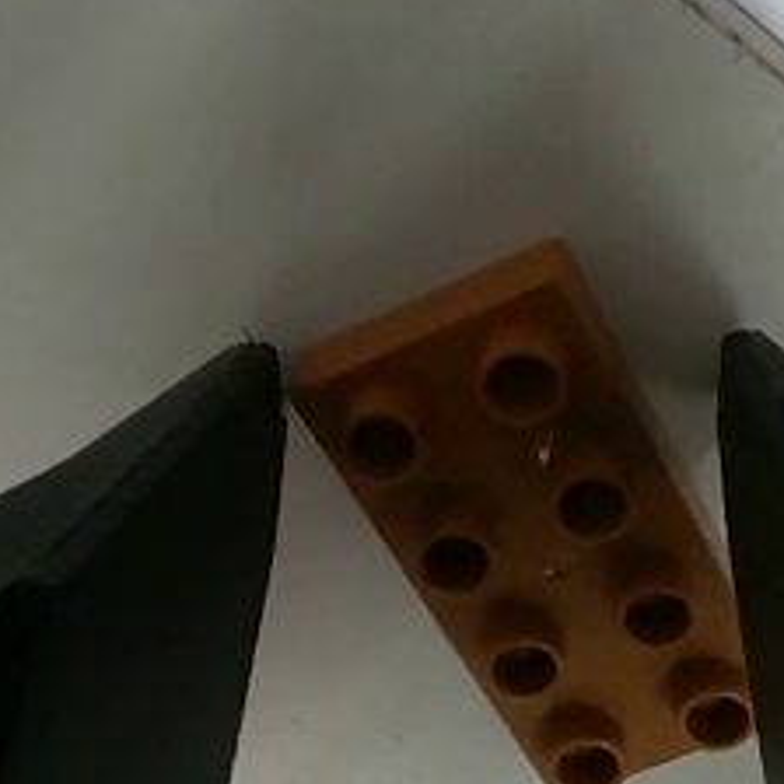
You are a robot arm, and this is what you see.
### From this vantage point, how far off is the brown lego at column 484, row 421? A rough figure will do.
The brown lego at column 484, row 421 sits about 14cm away.

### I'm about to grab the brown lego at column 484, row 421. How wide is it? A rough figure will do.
Somewhere near 3cm.

